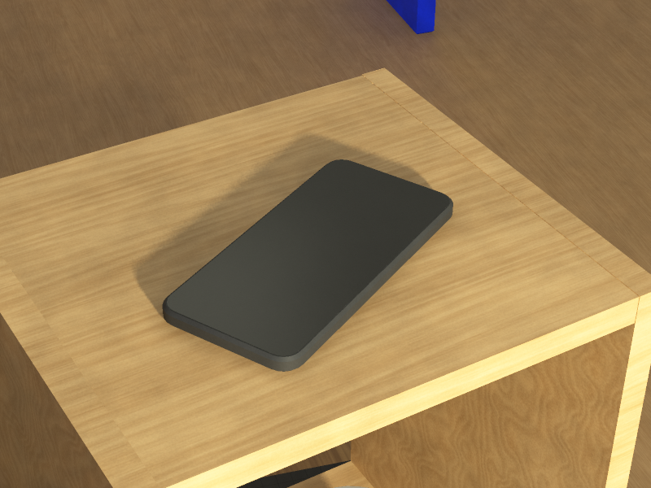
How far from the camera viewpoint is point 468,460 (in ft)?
2.672

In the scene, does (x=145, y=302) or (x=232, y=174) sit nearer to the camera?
(x=145, y=302)

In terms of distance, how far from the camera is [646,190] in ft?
8.242

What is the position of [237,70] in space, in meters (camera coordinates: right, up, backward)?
(-0.182, 0.358, -2.860)

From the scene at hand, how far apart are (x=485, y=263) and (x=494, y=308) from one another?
1.33 inches

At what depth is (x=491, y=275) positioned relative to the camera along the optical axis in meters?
0.637

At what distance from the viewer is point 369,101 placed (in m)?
0.764

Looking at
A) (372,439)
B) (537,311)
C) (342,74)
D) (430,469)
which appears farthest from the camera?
(342,74)

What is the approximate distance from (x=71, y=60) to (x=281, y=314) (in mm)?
2380

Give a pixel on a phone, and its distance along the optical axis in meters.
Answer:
[308,264], 0.628 meters

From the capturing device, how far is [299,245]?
640 mm

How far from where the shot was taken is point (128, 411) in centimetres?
56.0

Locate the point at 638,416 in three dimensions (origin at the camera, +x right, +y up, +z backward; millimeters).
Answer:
(153, -84, -677)

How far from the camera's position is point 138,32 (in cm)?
299.3

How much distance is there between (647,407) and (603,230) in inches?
17.79

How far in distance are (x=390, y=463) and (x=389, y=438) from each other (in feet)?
0.066

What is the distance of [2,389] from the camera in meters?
0.657

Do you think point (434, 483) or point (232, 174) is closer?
point (232, 174)
